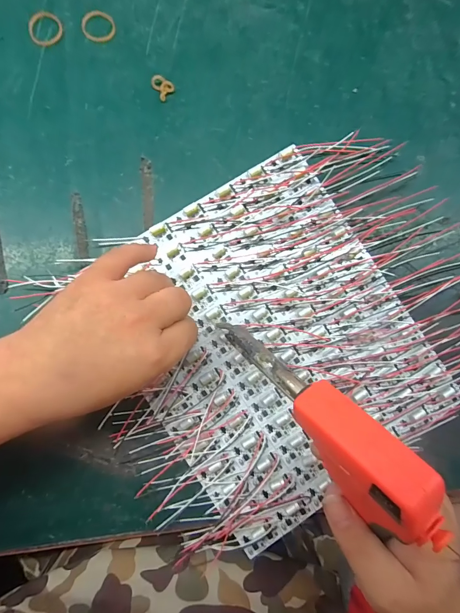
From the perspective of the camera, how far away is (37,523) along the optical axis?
263 mm

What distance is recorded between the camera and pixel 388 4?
0.347 meters

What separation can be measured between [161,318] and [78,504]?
0.187 metres

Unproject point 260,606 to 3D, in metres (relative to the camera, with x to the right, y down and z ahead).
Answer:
(0.024, 0.239, 0.231)

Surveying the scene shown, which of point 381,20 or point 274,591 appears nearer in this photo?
point 274,591

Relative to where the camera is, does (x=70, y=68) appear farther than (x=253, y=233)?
Yes

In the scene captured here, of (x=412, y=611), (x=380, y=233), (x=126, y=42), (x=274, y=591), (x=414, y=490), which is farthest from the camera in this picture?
(x=126, y=42)

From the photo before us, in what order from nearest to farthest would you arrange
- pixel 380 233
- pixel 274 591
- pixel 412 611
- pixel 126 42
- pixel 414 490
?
pixel 414 490 → pixel 412 611 → pixel 274 591 → pixel 380 233 → pixel 126 42

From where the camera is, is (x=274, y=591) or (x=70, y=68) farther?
(x=70, y=68)

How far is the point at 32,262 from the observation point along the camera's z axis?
0.983ft

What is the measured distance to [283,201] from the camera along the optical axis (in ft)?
1.010

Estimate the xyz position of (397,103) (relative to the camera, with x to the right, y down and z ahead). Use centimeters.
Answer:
(17.2, -20.4, 33.1)

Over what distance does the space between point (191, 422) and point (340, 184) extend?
0.850 ft

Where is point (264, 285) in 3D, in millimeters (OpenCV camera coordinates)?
(33, -17, 293)

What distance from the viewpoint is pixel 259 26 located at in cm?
33.8

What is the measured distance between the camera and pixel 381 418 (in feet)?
0.892

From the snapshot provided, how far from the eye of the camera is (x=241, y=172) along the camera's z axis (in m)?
0.317

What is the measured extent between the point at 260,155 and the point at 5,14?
0.878 feet

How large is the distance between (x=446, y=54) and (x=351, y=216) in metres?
0.209

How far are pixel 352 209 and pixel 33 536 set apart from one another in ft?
1.312

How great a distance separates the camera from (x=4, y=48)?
33.5cm

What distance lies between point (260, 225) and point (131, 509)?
0.274 metres

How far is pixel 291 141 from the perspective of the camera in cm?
32.3
